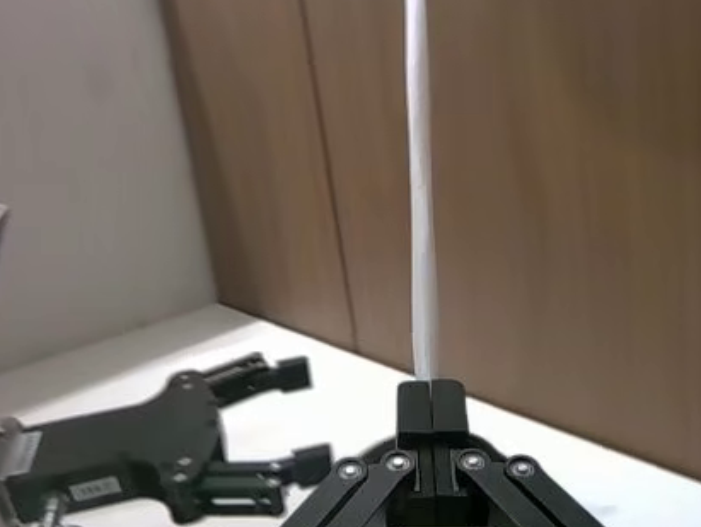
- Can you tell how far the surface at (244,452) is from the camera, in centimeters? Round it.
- ~54 cm.
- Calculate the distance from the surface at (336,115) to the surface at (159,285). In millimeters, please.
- ~516 mm.
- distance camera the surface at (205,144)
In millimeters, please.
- ~814 mm.
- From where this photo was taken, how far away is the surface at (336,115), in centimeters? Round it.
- ~59 cm.
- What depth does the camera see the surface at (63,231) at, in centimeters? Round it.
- ~91 cm.
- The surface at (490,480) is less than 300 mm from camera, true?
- Yes.
